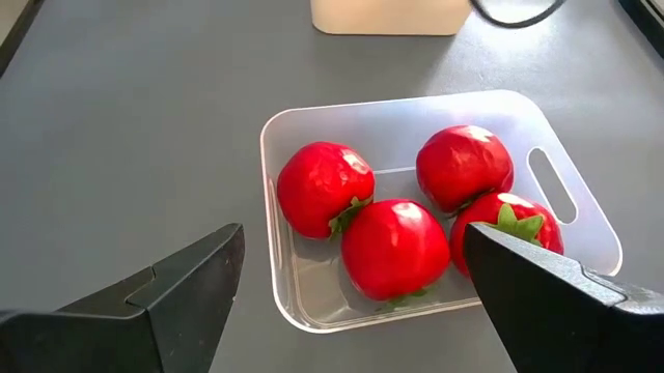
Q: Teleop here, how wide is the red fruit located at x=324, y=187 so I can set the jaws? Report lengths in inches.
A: ~2.6 in
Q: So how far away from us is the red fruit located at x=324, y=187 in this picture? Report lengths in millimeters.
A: ~217 mm
